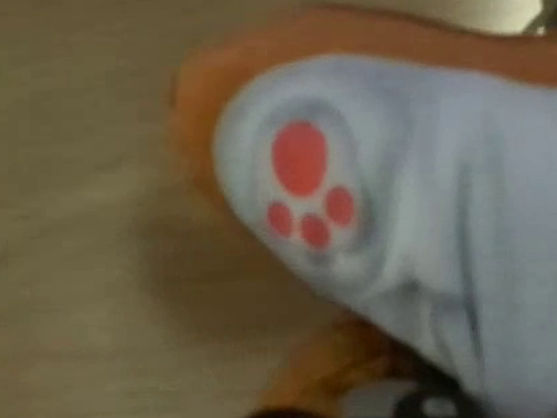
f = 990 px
Relative to the camera, is the point at 27,306 nearer than the point at 541,263?
[A] No [B] Yes
A

depth of the point at 189,336
[A] 13.5 inches [B] 5.5 inches [C] 8.6 inches
C

Is the distance from the camera to the point at 277,142 smaller than the distance from the camera to the point at 147,375?
[A] Yes [B] No
A

Depth of the point at 22,248 from the viewer?
[A] 4.1 inches [B] 2.2 inches [C] 7.7 inches
C

what is distance of the point at 130,174 to the camera
[A] 14.8 inches [B] 2.1 inches [C] 4.1 inches [D] 7.8 inches
D

Measure the straight-line distance from the point at 541,263 to the point at 189,336.
[A] 2.4 inches [B] 4.1 inches
B

